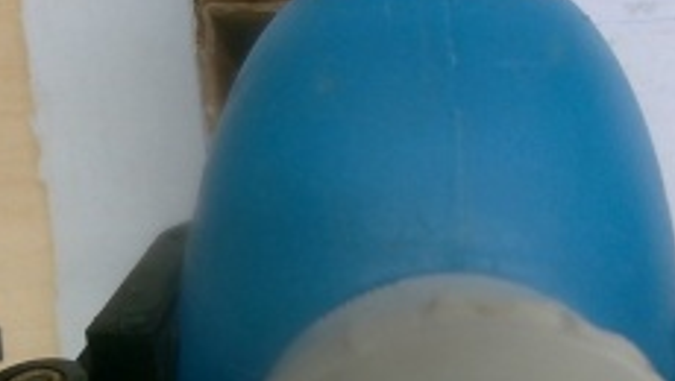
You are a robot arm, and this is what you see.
(1) What's the range from the camera to pixel [127, 376]?
Solution: 0.084 meters.
(2) What depth would a depth sensor at the camera report for pixel [39, 315]?
Solution: 0.369 meters.
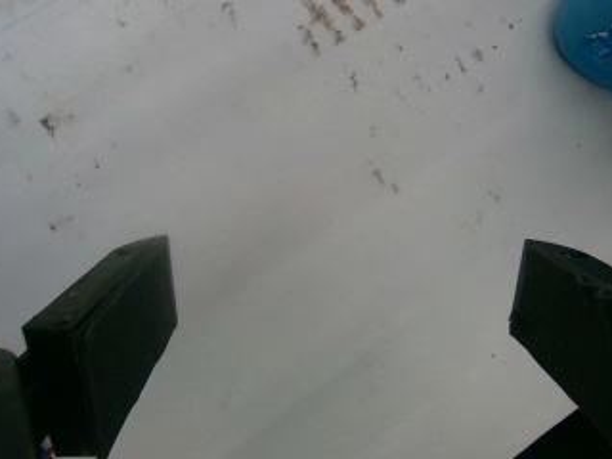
(3) What's the range from the camera to pixel [362, 188]?
Solution: 0.194 meters.
(4) What depth would a depth sensor at the camera report for pixel [496, 427]?
Solution: 0.213 meters.
